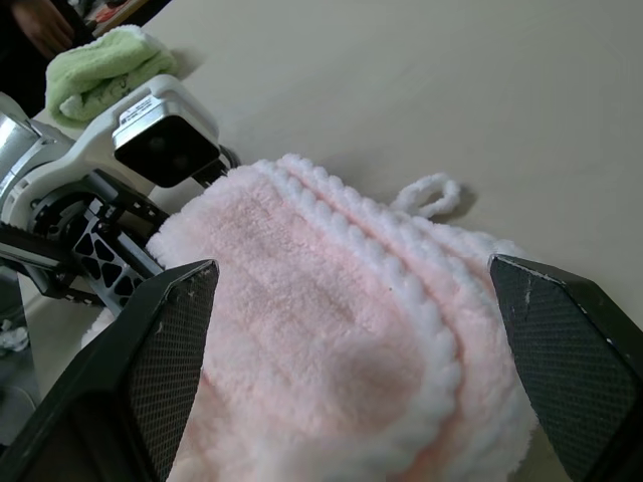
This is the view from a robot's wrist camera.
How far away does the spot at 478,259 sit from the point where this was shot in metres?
It's roughly 0.132 m from the lens.
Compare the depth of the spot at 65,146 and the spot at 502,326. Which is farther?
It's the spot at 65,146.
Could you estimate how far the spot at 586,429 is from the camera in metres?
0.064 m, roughly.
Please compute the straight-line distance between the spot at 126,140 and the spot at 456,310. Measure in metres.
That's roughly 0.170 m.
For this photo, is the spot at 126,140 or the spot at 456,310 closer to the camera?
The spot at 456,310 is in front.
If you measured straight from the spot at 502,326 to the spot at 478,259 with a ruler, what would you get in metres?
Somewhere around 0.029 m.
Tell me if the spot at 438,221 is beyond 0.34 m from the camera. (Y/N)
N
